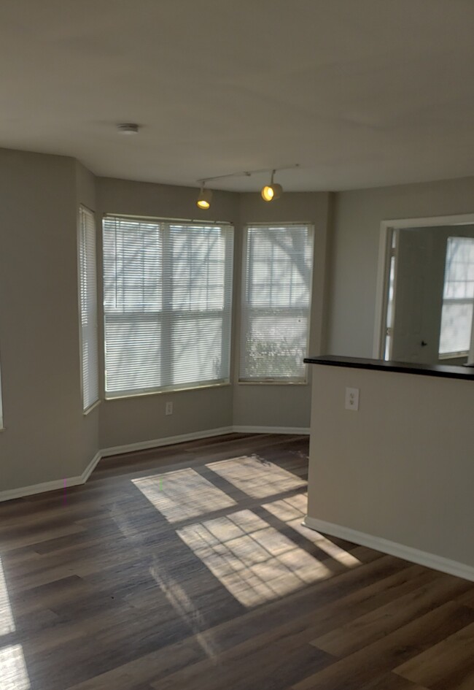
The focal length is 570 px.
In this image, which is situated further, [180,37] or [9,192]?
[9,192]

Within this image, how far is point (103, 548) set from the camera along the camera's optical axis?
321cm

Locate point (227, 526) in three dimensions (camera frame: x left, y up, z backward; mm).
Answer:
(56, -1112, -3533)

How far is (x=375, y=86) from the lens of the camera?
7.72ft

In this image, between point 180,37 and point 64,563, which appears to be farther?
point 64,563

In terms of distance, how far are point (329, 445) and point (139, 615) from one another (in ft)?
4.69

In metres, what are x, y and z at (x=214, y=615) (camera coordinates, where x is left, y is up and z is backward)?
(0.10, -1.22, -2.58)

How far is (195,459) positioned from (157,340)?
110 cm

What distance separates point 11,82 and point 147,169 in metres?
1.91

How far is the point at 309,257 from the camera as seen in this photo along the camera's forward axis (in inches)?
214

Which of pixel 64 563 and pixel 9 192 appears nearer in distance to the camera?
pixel 64 563

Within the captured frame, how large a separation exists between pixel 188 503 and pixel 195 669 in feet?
5.51

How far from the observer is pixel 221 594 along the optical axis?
2762mm

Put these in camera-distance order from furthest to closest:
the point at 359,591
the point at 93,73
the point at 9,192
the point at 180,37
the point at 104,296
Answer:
1. the point at 104,296
2. the point at 9,192
3. the point at 359,591
4. the point at 93,73
5. the point at 180,37

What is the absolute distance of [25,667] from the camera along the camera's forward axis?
7.30 feet

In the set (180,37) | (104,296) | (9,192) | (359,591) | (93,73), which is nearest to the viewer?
(180,37)

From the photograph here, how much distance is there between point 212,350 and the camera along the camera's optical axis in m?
5.50

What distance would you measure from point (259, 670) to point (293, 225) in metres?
4.01

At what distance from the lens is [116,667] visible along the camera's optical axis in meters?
2.23

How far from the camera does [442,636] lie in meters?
2.46

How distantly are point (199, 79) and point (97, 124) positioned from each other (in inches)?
36.5

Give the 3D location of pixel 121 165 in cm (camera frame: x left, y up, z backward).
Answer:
(83, 129, -412)

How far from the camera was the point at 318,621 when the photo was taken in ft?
8.39
